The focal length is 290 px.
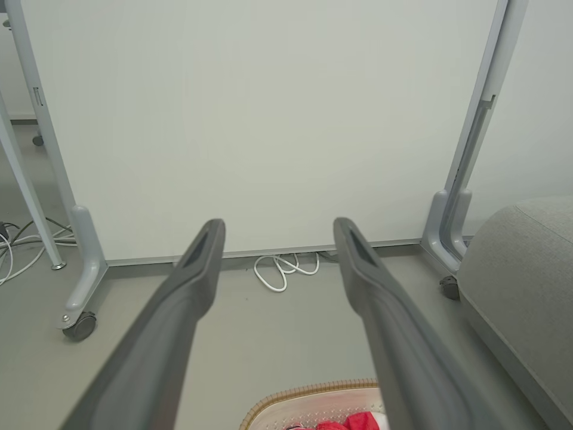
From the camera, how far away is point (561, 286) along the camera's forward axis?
0.425m

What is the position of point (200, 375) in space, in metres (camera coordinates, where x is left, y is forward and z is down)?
(0.172, 0.590, 0.325)

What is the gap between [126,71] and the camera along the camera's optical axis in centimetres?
56.4

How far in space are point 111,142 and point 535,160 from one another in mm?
1118

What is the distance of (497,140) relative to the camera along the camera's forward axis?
0.760m

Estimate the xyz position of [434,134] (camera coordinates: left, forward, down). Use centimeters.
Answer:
(-37.9, 72.8, -20.7)

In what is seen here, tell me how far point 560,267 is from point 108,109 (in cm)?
86.4

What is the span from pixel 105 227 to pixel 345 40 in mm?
714

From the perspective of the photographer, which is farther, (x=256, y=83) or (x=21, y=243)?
(x=21, y=243)

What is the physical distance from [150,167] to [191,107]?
0.171m

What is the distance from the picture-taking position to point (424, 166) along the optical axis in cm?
77.2

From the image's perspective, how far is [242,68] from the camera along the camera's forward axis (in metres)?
0.592

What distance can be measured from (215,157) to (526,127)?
0.823m

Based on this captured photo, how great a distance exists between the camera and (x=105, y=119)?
0.602 metres

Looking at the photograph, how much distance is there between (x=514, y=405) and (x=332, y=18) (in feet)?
2.749

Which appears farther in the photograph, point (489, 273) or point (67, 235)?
point (67, 235)

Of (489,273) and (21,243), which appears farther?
(21,243)

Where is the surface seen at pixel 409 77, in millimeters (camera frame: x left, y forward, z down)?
(-283, 649, -314)

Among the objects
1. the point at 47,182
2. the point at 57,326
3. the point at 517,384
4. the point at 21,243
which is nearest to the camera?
the point at 517,384

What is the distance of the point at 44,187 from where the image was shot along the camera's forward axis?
4.428ft

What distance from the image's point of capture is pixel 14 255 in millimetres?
900

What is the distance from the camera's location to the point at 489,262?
0.566m

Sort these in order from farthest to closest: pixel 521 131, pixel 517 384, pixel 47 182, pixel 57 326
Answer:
pixel 47 182 → pixel 521 131 → pixel 57 326 → pixel 517 384
